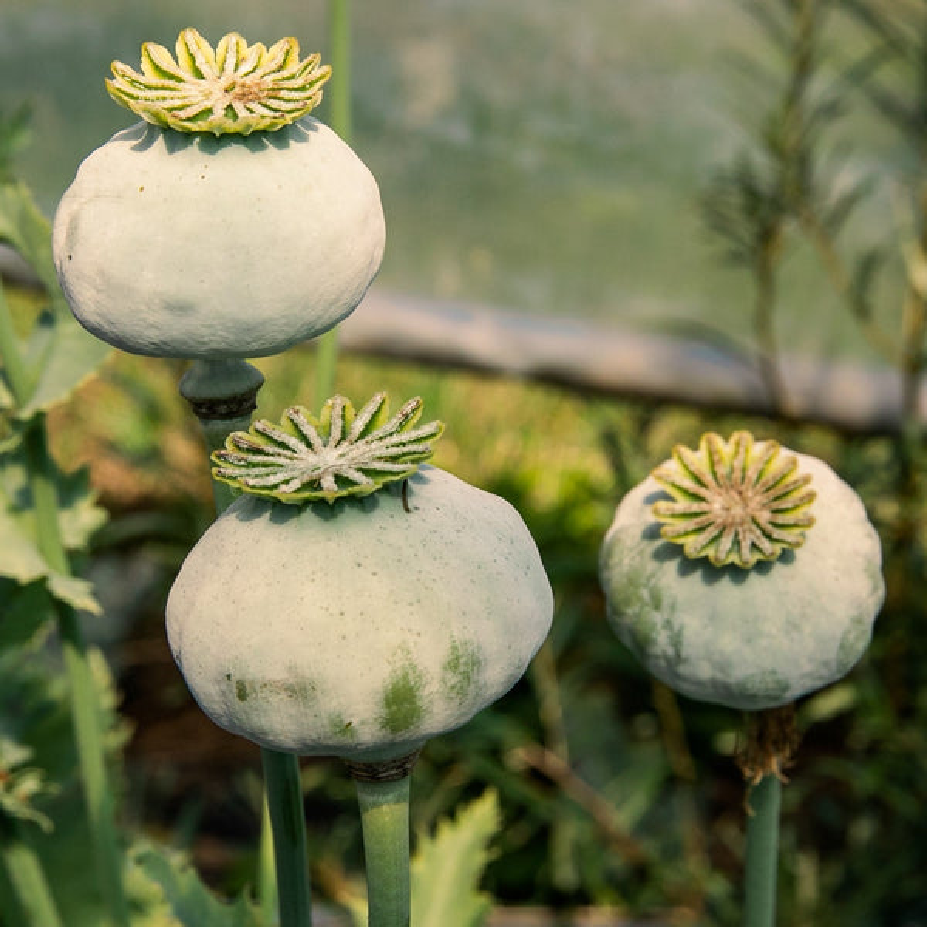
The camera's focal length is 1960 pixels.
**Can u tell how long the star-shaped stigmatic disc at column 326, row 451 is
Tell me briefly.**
The maximum extent of the star-shaped stigmatic disc at column 326, row 451 is roughly 1.2 inches.

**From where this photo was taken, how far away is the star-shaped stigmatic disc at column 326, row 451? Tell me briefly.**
The star-shaped stigmatic disc at column 326, row 451 is at a depth of 10.2 inches.

